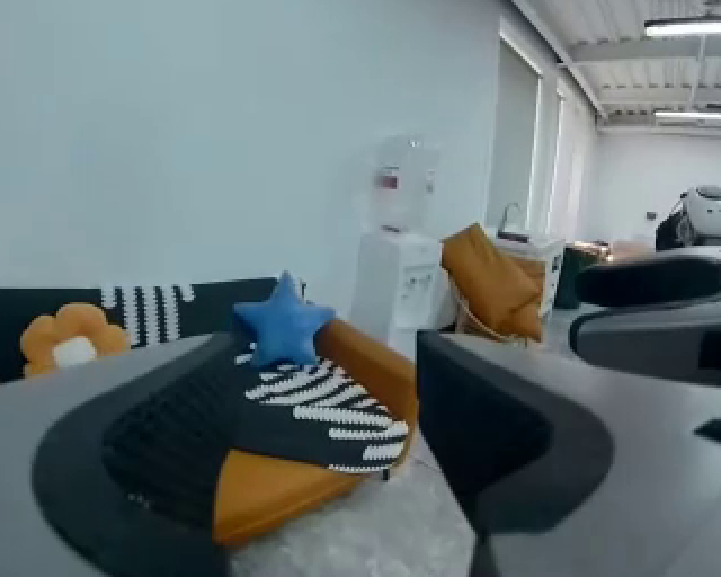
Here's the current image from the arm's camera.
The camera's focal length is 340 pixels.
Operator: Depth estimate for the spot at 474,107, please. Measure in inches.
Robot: 85.2 inches.
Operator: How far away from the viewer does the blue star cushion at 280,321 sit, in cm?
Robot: 122.2 centimeters.
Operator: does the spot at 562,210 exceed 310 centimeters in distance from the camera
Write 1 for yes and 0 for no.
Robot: 1
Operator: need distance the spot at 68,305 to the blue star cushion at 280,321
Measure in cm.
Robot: 68.1 centimeters.
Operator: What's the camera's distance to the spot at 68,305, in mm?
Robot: 821 millimeters.
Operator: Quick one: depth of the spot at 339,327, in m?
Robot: 1.349 meters.
